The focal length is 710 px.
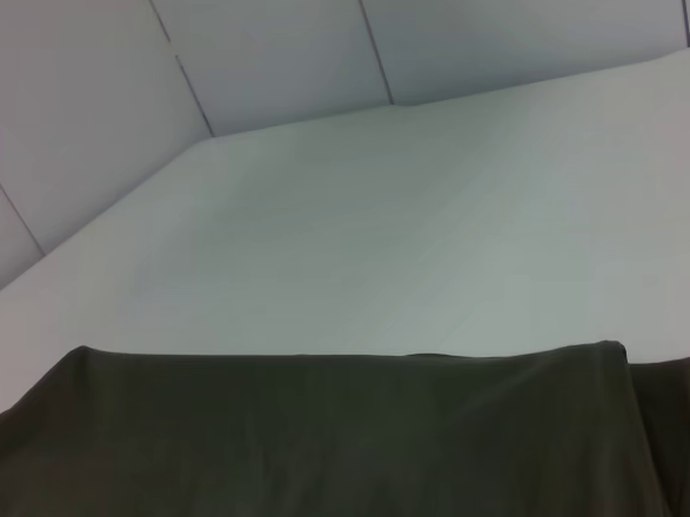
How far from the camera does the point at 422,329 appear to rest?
0.534m

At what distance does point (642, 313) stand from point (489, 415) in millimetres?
136

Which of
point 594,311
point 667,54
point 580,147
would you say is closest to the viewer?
point 594,311

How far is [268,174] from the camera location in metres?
0.987

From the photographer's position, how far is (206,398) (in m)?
0.552

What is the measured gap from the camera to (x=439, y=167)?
0.797 meters

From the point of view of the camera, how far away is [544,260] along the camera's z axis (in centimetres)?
55.8

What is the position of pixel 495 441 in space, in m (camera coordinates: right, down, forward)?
(0.082, 0.100, 0.389)

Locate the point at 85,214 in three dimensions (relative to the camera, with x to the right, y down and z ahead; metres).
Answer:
(-0.394, -0.067, 1.089)

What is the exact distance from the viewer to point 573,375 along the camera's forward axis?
385 millimetres

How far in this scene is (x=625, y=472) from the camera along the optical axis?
13.07 inches

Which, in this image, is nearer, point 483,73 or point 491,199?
point 491,199

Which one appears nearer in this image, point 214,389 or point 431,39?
point 214,389

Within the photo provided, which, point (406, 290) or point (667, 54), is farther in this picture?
point (667, 54)

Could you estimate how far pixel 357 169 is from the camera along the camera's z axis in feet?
2.885

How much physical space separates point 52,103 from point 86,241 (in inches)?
8.40

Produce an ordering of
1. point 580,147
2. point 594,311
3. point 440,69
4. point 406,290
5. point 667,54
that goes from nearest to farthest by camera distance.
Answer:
1. point 594,311
2. point 406,290
3. point 580,147
4. point 667,54
5. point 440,69

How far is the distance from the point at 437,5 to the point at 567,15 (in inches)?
6.63

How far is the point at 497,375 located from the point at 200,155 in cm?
86.5

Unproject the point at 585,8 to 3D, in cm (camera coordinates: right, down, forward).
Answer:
(29.1, -30.2, 86.8)

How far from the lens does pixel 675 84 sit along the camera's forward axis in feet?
2.523

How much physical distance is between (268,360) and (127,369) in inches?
5.99

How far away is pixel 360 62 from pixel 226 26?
23.8 centimetres
